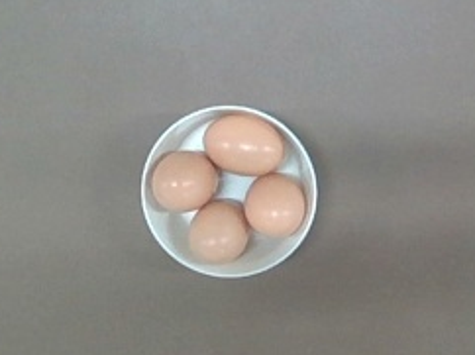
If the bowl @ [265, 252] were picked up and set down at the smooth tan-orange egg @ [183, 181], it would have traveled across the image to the left.
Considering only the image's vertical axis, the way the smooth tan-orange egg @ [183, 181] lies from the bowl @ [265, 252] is up.
